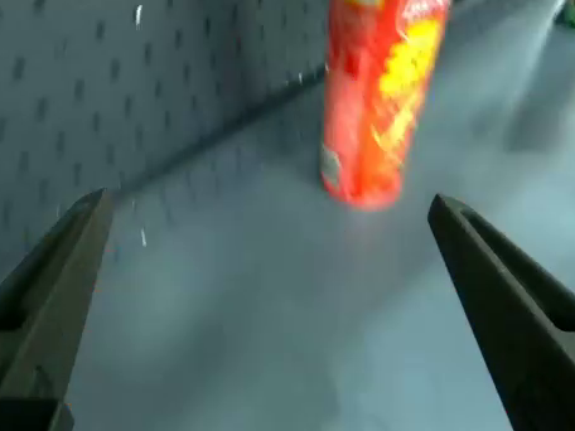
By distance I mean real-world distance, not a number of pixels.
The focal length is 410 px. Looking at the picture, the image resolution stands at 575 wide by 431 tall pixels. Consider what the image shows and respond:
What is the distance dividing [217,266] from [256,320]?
0.060 m

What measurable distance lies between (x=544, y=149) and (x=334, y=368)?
295 mm

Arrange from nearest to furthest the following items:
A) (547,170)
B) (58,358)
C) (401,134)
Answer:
1. (58,358)
2. (401,134)
3. (547,170)

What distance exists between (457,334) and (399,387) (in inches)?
2.20

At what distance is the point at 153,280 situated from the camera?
12.65 inches

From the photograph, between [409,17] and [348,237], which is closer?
[409,17]

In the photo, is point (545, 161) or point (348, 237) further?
point (545, 161)

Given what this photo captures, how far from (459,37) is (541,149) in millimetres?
186

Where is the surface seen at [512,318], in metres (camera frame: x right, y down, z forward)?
(0.047, 0.022, 0.094)

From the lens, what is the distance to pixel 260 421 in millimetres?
249

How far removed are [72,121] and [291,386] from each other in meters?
0.213

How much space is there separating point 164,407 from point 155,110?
0.196m

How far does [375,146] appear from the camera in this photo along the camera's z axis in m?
0.302

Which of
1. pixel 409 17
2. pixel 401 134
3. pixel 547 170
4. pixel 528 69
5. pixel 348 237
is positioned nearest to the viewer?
pixel 409 17

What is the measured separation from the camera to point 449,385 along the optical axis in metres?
0.262

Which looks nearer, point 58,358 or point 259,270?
point 58,358

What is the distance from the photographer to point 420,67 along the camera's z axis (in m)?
0.269

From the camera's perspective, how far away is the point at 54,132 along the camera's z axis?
232 mm

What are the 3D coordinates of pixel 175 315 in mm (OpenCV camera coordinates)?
(-84, 74, 299)

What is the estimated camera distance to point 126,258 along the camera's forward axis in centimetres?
31.0

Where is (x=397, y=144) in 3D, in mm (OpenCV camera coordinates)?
(77, -51, 311)

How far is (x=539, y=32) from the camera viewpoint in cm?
56.9

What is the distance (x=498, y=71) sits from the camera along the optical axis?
51.8 cm
